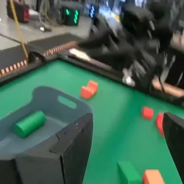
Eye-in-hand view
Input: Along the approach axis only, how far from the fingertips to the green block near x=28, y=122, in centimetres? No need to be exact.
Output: 20 cm.
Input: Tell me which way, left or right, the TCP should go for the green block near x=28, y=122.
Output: Should be left.
